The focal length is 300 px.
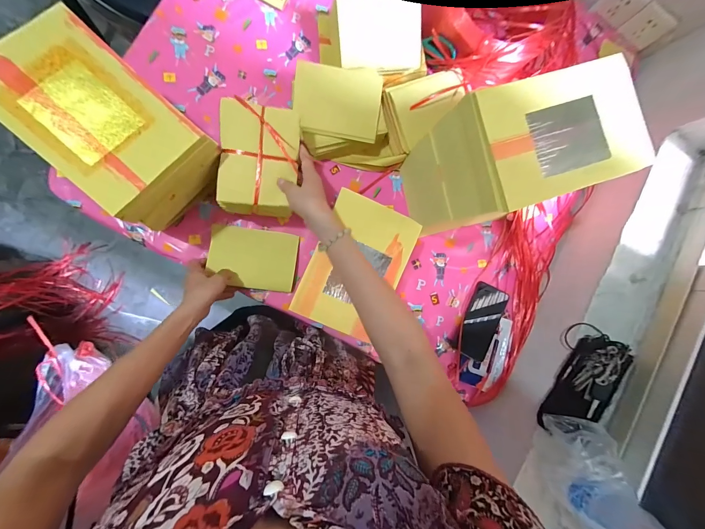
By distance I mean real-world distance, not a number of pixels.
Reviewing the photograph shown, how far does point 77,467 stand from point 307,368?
0.814ft

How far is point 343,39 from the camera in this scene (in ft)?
1.88

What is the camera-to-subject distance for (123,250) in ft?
4.05

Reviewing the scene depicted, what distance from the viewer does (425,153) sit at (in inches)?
21.44

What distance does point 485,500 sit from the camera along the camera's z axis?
0.22m

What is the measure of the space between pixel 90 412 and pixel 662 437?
0.82 m

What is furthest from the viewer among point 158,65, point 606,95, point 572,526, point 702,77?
point 702,77

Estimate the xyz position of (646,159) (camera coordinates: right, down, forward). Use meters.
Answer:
(0.418, -0.149, 0.428)

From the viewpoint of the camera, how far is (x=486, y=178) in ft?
1.36

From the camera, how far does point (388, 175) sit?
66.9 cm

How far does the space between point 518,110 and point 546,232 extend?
0.43m

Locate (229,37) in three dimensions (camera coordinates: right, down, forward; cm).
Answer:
(-24.7, -45.6, 60.5)

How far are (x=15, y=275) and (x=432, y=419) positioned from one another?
145.8 cm

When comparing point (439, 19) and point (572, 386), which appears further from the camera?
point (439, 19)

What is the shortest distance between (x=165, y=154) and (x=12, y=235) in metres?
1.34

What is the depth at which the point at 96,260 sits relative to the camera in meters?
1.21

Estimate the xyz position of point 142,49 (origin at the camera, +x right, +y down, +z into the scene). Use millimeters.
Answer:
(-392, -402, 564)

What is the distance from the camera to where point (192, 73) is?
587 mm

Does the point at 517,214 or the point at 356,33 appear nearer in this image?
the point at 356,33

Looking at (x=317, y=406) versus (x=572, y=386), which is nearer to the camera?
(x=317, y=406)

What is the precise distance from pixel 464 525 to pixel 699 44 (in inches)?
43.12

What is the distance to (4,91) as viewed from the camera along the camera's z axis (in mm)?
365

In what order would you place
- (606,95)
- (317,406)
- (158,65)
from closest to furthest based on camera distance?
(317,406) → (606,95) → (158,65)
